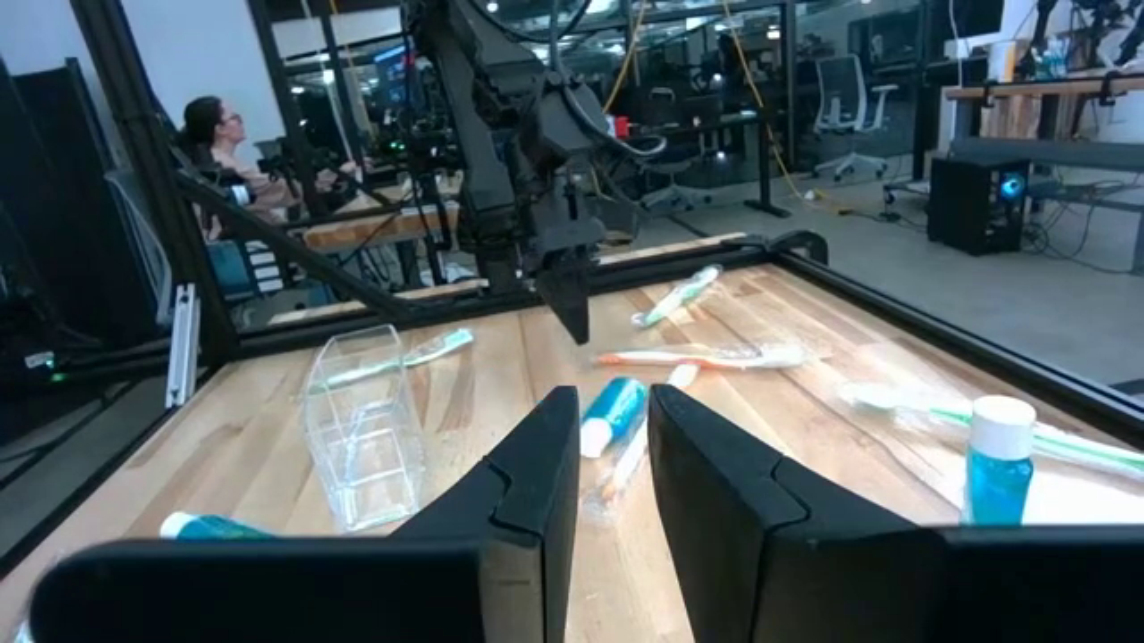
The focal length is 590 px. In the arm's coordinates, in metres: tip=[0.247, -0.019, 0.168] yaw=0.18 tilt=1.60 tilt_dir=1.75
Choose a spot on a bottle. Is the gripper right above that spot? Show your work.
Bottle: pixel (998, 463)
Spot straight below the gripper: below the picture
Offset right in the picture ≈ 0.154 m
Offset up in the picture ≈ 0.117 m
Picture right, in the arm's axes = (cos(yaw), sin(yaw)) = (cos(0.18), sin(0.18)) = (0.984, 0.179)
Picture up, in the arm's axes = (-sin(yaw), cos(yaw)) = (-0.179, 0.984)
Move = offset right * picture right + offset up * picture up = 0.154 * (0.984, 0.179) + 0.117 * (-0.179, 0.984) = (0.131, 0.143) m
New position = tip + move = (0.247, -0.019) + (0.131, 0.143) = (0.378, 0.124) m
Distance to move = sqrt(0.131^2 + 0.143^2) = 0.194 m
Lined up (within 0.02 m)? 0.194 >= 0.02, so no
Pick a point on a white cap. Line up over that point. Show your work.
White cap: pixel (1003, 413)
Spot straight below the gripper: below the picture
Offset right in the picture ≈ 0.162 m
Offset up in the picture ≈ 0.125 m
Picture right, in the arm's axes = (cos(yaw), sin(yaw)) = (cos(0.18), sin(0.18)) = (0.984, 0.179)
Picture up, in the arm's axes = (-sin(yaw), cos(yaw)) = (-0.179, 0.984)
Move = offset right * picture right + offset up * picture up = 0.162 * (0.984, 0.179) + 0.125 * (-0.179, 0.984) = (0.137, 0.152) m
New position = tip + move = (0.247, -0.019) + (0.137, 0.152) = (0.384, 0.133) m
Distance to move = sqrt(0.137^2 + 0.152^2) = 0.205 m
Lined up before moving (within 0.02 m)? 0.205 >= 0.02, so no
